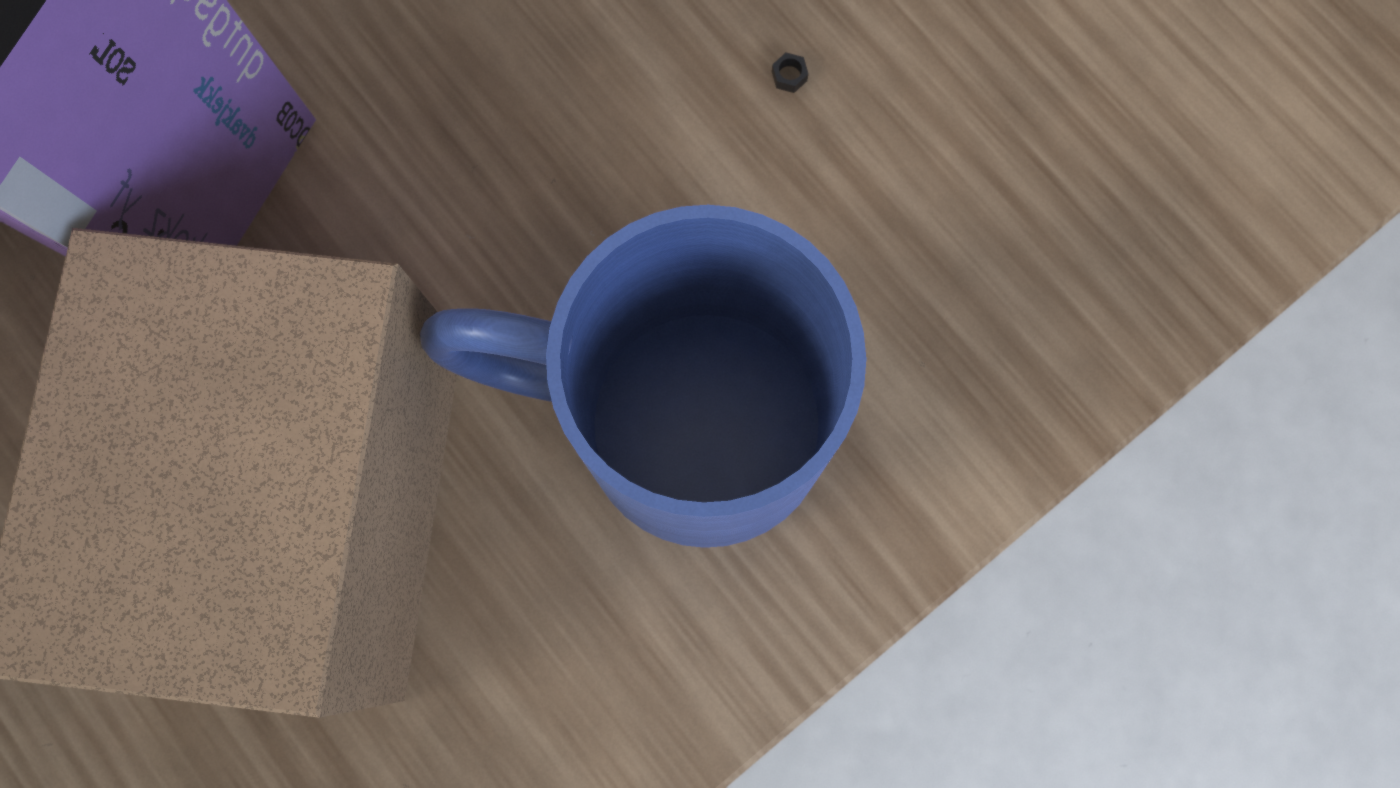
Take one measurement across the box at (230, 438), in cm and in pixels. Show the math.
Actual size ≈ 10.0 cm
Opposite edges: (198, 702), (254, 248)
Size in the image = √((254 - 198)² + (702 - 248)²) = 457 px
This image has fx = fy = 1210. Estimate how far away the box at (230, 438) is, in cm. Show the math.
Distance = focal length × actual size / size in the image = 1210 × 10.0 / 457 = 26.5 cm
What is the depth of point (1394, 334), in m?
1.043
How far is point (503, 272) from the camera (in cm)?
35.2
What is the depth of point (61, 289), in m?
0.274
